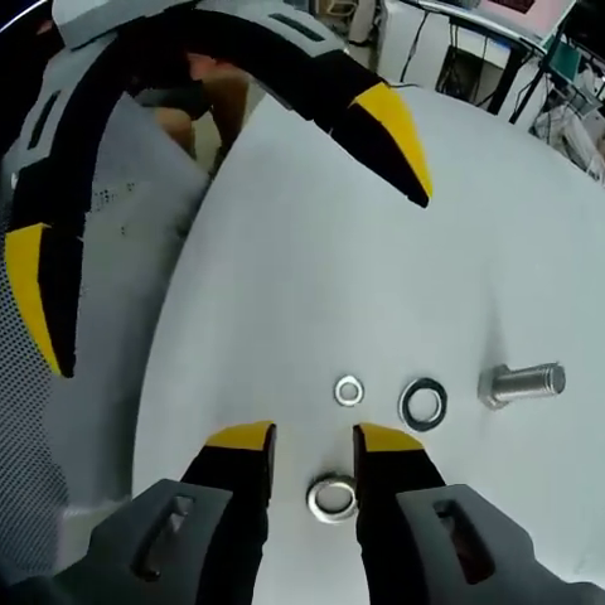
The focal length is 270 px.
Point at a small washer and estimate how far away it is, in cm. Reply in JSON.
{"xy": [349, 390], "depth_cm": 15.7}
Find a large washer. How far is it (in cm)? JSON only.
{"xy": [424, 403], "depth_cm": 15.2}
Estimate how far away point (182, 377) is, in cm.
16.2
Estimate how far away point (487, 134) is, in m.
0.245
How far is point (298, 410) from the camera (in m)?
0.155
